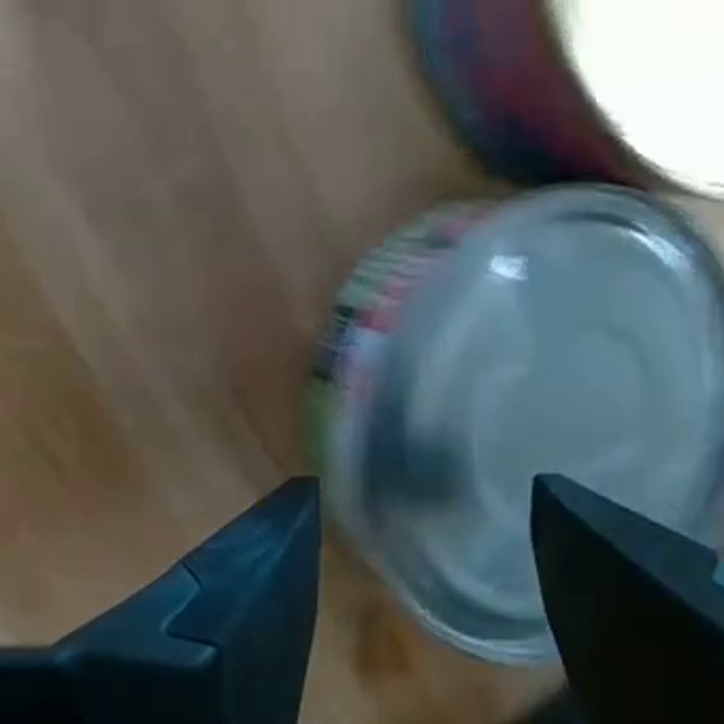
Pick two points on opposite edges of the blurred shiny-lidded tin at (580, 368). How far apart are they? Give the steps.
Real size: about 8.4 cm
Endpoints: (354, 542), (718, 262)
Size in the image = sqrt((718 - 354)^2 + (542 - 262)^2) = 459 px
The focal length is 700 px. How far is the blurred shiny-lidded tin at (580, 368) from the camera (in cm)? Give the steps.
Distance = focal length * real size / size in the image = 700 * 8.4 / 459 = 12.8 cm
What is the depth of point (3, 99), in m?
0.10
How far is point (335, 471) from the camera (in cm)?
11.9
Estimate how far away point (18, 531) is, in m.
0.12
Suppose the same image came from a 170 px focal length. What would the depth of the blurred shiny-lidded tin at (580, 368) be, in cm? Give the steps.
Distance = focal length * real size / size in the image = 170 * 8.4 / 459 = 3.1 cm
